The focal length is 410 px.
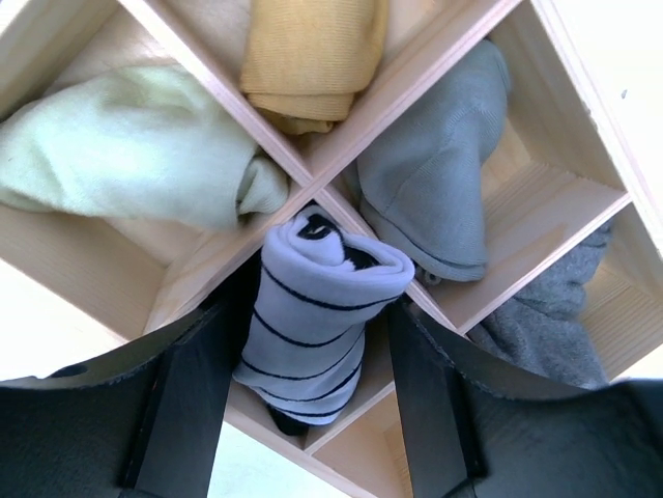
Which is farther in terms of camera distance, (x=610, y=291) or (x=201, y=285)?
(x=610, y=291)

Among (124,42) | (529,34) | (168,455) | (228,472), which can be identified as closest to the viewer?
(168,455)

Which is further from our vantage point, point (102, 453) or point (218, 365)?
point (218, 365)

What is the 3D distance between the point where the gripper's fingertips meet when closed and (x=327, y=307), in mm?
40

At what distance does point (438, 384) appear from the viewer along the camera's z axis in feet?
0.267

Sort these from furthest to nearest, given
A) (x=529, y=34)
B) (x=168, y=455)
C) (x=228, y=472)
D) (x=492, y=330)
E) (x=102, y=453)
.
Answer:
(x=228, y=472)
(x=492, y=330)
(x=529, y=34)
(x=168, y=455)
(x=102, y=453)

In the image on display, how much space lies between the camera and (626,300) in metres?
0.178

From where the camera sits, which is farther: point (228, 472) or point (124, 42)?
point (228, 472)

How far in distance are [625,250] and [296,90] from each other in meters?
0.144

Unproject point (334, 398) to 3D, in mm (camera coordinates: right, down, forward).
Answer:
(1, 50, 139)

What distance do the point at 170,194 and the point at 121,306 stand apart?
48mm

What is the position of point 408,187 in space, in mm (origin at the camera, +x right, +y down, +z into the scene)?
(27, -22, 137)

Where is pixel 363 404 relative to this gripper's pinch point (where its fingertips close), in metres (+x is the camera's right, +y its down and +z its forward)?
(0.018, 0.040, 0.004)

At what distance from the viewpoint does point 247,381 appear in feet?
0.438

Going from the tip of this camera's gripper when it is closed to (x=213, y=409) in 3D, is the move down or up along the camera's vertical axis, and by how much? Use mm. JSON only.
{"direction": "down", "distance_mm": 28}

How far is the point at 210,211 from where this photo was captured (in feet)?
0.404

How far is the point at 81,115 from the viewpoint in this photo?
0.116 metres

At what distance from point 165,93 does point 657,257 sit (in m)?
0.179

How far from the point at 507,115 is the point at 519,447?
14.3cm

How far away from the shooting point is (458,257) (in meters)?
0.142

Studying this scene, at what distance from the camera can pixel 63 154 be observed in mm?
117

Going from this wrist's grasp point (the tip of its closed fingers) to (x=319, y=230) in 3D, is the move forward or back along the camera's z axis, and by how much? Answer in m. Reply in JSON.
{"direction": "back", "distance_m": 0.032}

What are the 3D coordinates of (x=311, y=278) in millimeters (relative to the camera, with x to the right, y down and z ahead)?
(-5, 7, 105)

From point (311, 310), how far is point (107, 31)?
11.5cm

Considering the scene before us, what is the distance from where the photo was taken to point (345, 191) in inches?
6.16

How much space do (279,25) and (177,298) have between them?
0.300ft

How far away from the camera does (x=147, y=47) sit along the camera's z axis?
13.7cm
